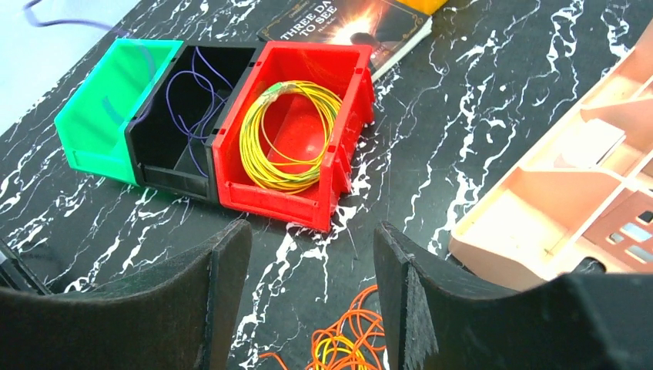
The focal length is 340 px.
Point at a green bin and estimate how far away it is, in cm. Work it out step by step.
Pixel: (121, 80)
Opposite edges: (90, 173), (131, 39)
Size in the image = √((131 − 90)² + (173 − 39)²) = 140 px
Real size ≈ 18.5 cm
Depth = focal length × real size / size in the image = 340 × 18.5 / 140 = 44.9 cm
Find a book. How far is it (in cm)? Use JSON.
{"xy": [380, 23], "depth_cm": 43.3}
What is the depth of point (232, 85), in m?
0.448
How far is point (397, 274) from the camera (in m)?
0.101
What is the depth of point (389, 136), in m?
0.367
